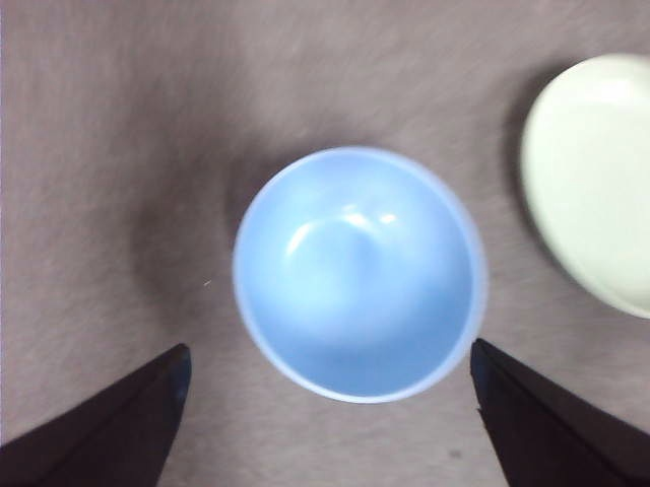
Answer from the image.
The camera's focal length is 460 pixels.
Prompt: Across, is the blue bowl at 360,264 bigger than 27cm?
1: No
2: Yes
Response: 1: No

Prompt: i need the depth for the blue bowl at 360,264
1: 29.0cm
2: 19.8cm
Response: 1: 29.0cm

